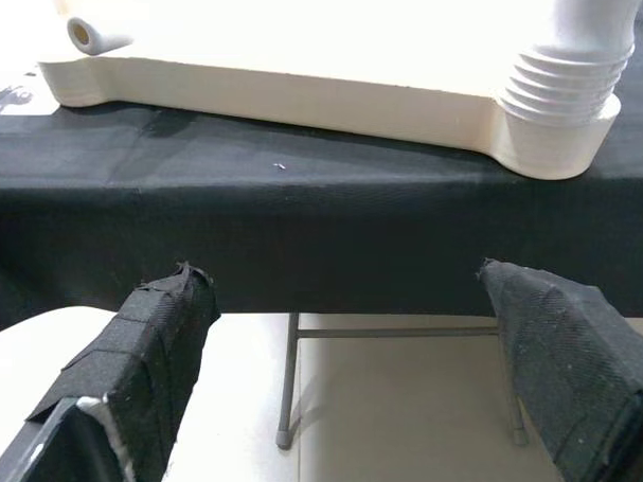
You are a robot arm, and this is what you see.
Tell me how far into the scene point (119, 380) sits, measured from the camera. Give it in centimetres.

About 6.3 centimetres

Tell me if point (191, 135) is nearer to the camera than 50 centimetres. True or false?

True

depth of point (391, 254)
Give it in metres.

About 0.227 metres

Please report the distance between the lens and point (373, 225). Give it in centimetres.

About 21.7 centimetres

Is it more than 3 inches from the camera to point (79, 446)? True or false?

False

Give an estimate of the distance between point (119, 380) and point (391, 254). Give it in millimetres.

About 177 millimetres

